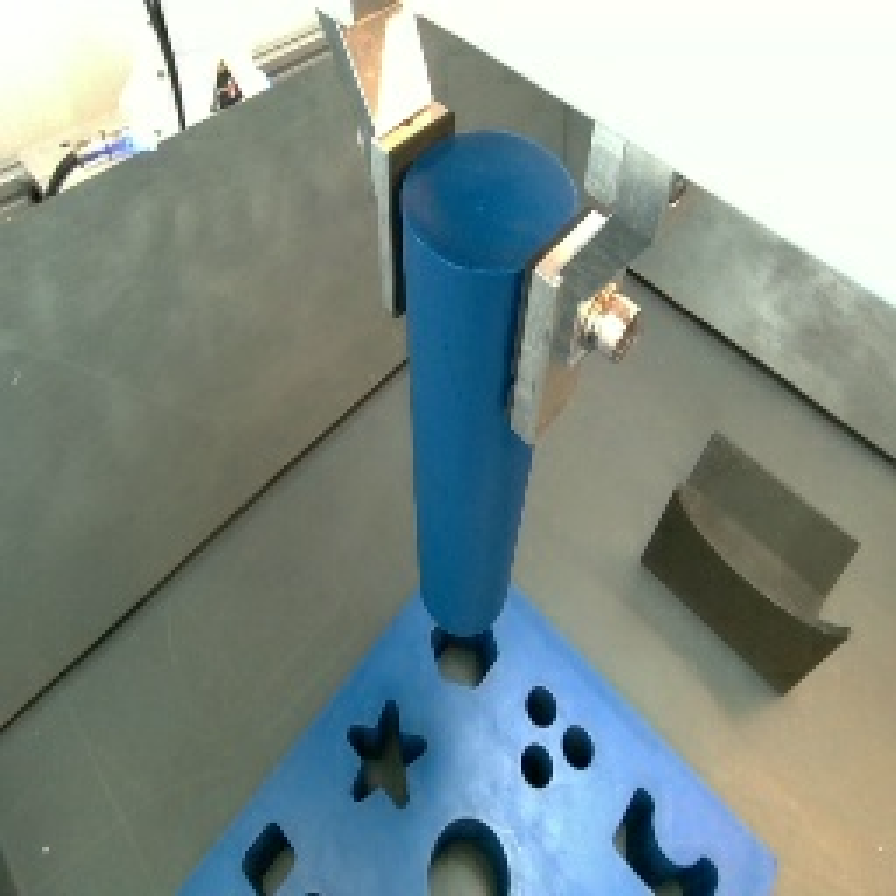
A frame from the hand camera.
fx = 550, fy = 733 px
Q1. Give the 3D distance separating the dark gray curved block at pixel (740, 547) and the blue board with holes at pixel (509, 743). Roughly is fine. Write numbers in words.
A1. Two hundred fifty-two millimetres.

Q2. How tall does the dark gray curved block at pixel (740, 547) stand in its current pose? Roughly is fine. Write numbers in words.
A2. Sixty-five millimetres.

